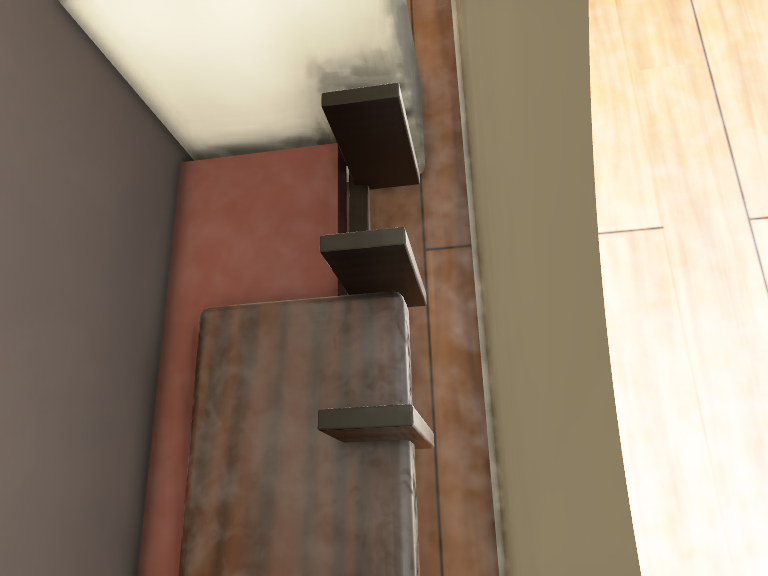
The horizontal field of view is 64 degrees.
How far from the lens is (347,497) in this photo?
0.712 m

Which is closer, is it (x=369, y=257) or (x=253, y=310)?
(x=369, y=257)

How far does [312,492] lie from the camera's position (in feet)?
2.365

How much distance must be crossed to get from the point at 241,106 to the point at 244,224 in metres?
0.174

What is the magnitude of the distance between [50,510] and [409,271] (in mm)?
470

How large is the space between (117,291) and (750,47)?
1120 millimetres

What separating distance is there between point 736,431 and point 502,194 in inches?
38.24

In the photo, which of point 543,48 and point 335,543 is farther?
point 335,543

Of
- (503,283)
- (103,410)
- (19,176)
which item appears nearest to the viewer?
(503,283)

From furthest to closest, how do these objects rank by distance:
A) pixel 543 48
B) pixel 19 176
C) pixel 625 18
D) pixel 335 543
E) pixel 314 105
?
pixel 625 18 → pixel 314 105 → pixel 335 543 → pixel 19 176 → pixel 543 48

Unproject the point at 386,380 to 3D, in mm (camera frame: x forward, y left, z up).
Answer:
(752, -3, -113)

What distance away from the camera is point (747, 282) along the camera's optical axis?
0.953 meters

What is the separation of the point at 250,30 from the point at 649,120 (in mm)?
700

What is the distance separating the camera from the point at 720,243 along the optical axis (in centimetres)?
98.2

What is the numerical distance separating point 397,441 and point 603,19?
90.9 cm

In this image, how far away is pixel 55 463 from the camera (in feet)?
2.142

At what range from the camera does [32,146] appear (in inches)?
25.96

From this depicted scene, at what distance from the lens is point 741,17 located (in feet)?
3.665

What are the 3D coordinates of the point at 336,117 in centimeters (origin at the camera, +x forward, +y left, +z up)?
(79.7, 6.1, 22.0)

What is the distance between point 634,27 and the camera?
114.9 centimetres

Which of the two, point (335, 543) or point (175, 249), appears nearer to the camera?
point (335, 543)

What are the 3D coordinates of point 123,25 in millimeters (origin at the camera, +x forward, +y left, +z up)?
(762, 321, 324)

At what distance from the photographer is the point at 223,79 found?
85.9 cm
